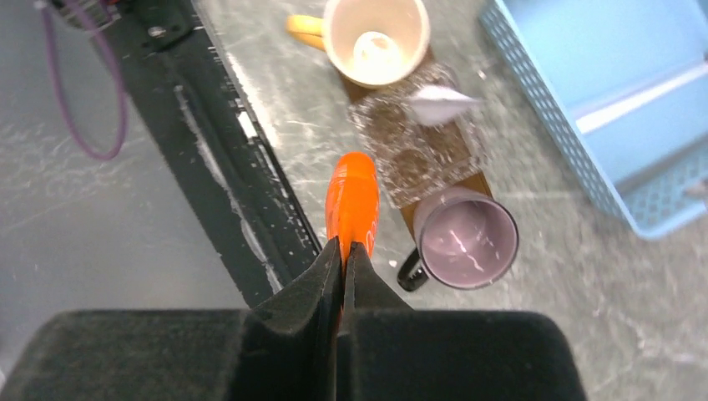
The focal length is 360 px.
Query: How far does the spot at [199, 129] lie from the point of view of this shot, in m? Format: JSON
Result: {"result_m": 0.430}
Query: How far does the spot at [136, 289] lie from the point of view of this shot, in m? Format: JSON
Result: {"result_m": 0.478}
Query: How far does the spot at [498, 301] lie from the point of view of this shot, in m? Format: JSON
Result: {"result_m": 0.457}
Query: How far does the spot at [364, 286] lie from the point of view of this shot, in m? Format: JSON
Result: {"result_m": 0.091}
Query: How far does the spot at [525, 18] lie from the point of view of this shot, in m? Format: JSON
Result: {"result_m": 0.388}
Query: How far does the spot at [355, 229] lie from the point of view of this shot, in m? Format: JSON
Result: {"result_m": 0.158}
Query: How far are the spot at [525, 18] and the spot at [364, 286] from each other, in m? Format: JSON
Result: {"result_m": 0.408}
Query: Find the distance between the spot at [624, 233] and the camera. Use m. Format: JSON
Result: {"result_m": 0.431}
